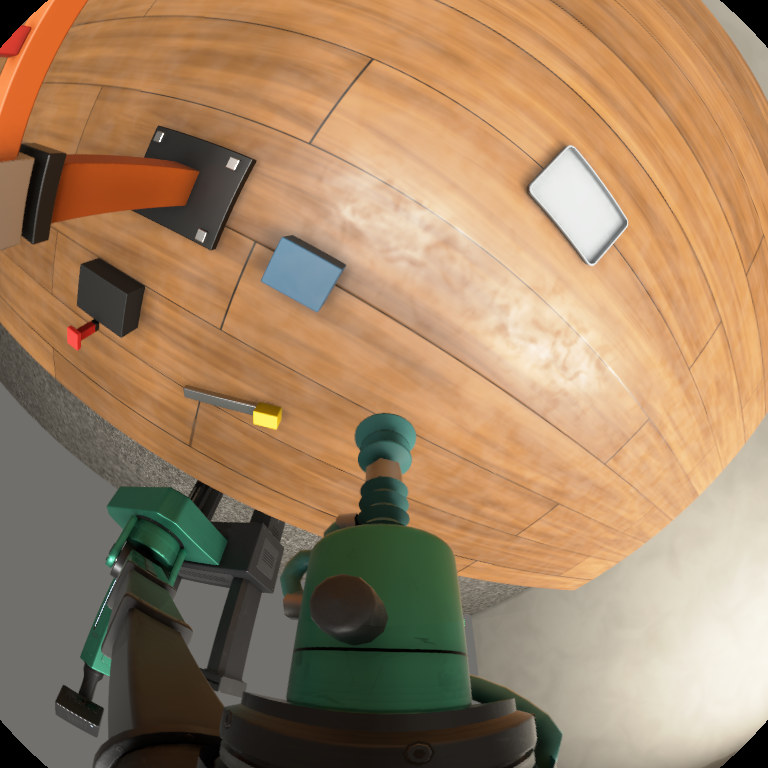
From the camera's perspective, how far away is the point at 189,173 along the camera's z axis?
256mm

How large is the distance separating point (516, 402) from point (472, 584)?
3.032m

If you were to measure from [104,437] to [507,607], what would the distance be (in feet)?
14.841

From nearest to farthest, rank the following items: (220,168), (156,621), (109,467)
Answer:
(156,621) < (220,168) < (109,467)

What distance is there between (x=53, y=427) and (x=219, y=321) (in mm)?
3350

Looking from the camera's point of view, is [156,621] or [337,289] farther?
[337,289]

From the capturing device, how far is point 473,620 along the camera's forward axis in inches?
122.51

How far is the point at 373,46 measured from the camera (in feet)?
0.676

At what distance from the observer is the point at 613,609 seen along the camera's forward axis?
1.751m

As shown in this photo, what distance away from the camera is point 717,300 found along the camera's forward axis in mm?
330

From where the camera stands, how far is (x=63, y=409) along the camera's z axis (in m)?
1.609

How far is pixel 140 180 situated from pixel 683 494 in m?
1.448

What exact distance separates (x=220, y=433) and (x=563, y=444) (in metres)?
0.630

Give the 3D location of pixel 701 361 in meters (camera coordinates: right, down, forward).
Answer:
(0.668, -0.047, 0.398)

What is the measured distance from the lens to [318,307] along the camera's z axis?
0.344 m

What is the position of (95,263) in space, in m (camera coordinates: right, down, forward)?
(-0.465, -0.194, 0.312)

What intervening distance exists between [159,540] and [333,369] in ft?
2.129

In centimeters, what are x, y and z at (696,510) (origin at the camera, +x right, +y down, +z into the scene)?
(277.3, 112.3, 153.9)

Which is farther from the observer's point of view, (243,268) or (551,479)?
(551,479)

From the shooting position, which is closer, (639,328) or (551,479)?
(639,328)

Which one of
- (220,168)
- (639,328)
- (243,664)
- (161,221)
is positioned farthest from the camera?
(243,664)

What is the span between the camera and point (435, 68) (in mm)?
222

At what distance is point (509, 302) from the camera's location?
374 millimetres
